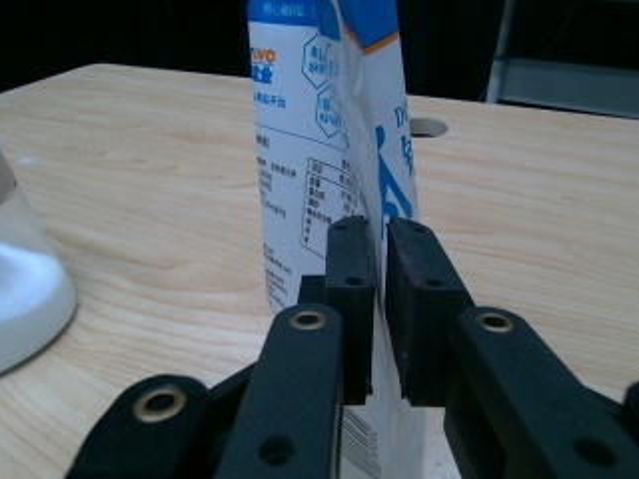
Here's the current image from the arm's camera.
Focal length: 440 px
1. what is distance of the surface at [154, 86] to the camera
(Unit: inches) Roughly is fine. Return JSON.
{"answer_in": 22}
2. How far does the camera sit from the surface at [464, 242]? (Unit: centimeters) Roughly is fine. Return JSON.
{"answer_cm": 27}
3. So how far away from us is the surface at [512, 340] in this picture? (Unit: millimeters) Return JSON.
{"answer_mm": 64}
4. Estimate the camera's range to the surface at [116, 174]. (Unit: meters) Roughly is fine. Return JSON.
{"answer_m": 0.37}
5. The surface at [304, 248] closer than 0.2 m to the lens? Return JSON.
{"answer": true}
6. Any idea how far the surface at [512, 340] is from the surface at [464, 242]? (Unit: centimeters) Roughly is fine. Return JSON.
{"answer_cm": 21}
